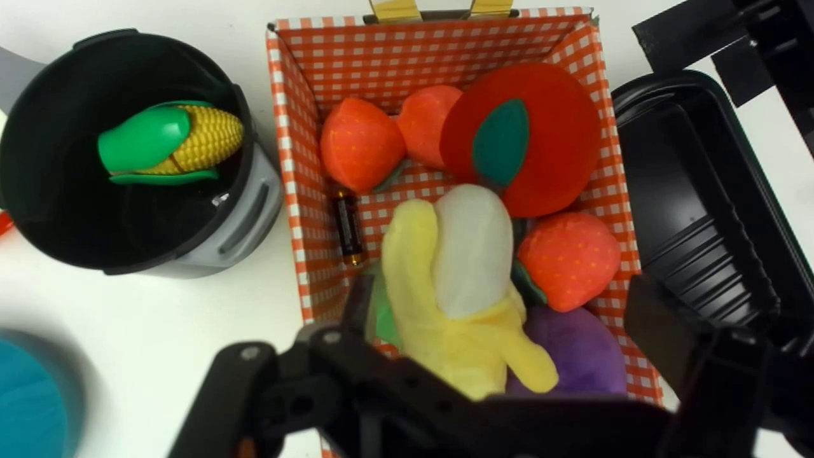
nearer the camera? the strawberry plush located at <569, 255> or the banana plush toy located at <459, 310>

banana plush toy

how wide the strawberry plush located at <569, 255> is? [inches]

1.8

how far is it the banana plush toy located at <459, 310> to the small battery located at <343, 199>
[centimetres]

13.1

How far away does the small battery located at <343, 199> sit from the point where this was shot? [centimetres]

29.8

